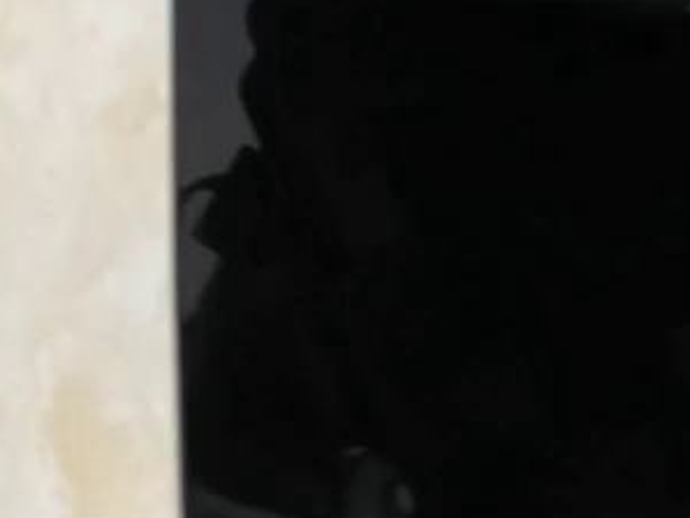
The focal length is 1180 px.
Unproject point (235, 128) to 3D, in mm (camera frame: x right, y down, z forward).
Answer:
(-13, -16, 142)

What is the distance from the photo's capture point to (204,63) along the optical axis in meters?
0.147

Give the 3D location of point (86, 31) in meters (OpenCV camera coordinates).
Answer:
(-0.038, -0.034, 0.172)

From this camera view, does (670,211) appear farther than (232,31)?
No

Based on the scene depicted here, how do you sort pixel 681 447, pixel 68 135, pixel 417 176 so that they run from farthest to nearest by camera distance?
pixel 68 135 → pixel 417 176 → pixel 681 447

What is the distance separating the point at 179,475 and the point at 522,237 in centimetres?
4.5

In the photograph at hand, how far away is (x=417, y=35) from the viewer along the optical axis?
130mm

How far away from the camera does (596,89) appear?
0.118 metres

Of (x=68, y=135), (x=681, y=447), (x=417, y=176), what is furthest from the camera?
(x=68, y=135)

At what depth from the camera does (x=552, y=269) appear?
0.374ft

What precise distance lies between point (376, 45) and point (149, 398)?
5.1cm

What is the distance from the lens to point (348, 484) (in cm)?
11.6

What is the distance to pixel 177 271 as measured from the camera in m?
0.143

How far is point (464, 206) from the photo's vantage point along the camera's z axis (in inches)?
4.78

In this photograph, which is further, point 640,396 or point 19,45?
point 19,45

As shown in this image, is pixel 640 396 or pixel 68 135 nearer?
pixel 640 396

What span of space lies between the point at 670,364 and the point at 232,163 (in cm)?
6.0

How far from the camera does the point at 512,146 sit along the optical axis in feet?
0.396

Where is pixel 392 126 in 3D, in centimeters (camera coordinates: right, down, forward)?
(0.5, -1.5, 12.9)

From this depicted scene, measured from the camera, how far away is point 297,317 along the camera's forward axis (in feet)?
0.417
